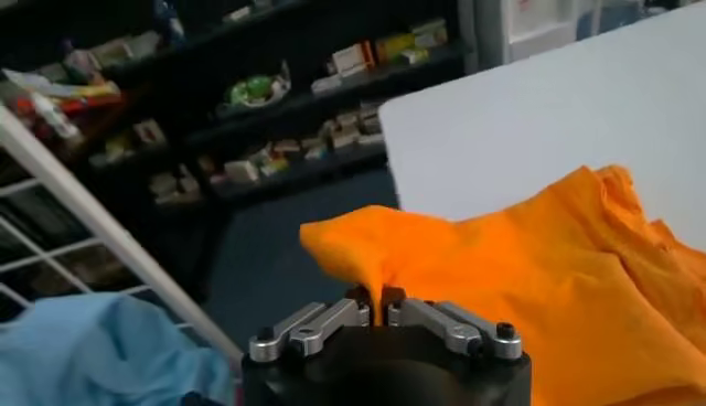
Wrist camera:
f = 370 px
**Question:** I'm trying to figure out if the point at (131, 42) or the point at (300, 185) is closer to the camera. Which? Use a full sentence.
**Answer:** From the camera's viewpoint, the closer of the point at (131, 42) and the point at (300, 185) is the point at (131, 42).

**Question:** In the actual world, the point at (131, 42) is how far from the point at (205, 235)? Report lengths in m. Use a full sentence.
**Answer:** A string stretched from the point at (131, 42) to the point at (205, 235) would measure 0.91 metres.

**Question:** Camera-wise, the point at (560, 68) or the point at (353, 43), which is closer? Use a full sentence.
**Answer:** Of the point at (353, 43) and the point at (560, 68), the one nearer the lens is the point at (560, 68).

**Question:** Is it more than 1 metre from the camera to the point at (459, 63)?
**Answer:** Yep.

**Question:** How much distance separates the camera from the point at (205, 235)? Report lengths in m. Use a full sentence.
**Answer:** In this image, the depth of the point at (205, 235) is roughly 1.84 metres.

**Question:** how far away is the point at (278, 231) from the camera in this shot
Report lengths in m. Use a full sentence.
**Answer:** The camera is separated from the point at (278, 231) by 1.74 metres.

